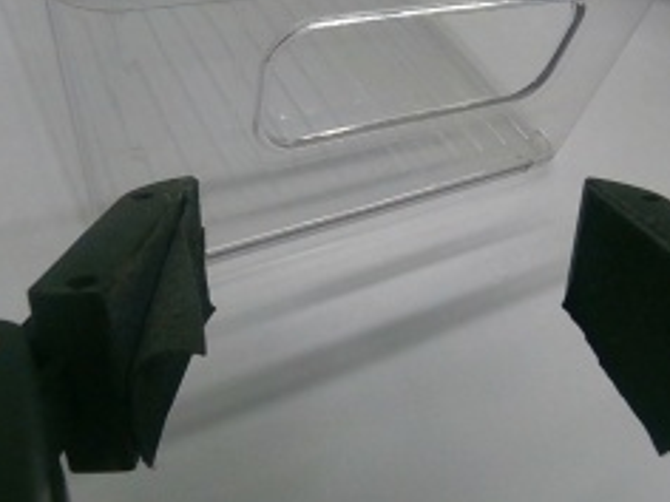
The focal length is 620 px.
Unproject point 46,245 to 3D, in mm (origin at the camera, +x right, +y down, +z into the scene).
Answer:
(-73, -1, 159)

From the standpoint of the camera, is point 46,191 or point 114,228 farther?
point 46,191

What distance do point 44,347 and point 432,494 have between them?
96 mm

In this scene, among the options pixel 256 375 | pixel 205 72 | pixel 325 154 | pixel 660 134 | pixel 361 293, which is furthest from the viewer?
pixel 660 134

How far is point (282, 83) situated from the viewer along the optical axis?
0.21 metres

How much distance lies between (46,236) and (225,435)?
0.07m

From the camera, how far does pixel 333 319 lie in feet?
0.53

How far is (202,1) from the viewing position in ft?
0.33

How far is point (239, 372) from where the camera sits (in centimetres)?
14.8

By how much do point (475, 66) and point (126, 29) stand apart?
0.17 metres

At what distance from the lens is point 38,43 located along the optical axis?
0.20 metres

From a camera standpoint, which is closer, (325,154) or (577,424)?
(577,424)

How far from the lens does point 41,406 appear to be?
67mm

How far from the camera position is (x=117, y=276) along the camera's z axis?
76mm

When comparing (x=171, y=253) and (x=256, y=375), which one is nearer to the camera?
(x=171, y=253)

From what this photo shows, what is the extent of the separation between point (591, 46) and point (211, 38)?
0.361 ft

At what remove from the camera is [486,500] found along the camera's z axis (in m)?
0.14

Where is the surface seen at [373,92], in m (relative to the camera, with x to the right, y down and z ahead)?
(0.014, -0.057, 0.220)

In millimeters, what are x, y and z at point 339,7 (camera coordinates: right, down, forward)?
(1, -46, 117)

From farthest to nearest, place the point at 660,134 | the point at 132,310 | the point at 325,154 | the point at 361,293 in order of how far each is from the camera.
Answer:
the point at 660,134 > the point at 325,154 > the point at 361,293 > the point at 132,310

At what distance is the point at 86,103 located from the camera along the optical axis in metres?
0.11

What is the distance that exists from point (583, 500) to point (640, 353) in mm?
74

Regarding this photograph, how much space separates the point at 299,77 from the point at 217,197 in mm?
63
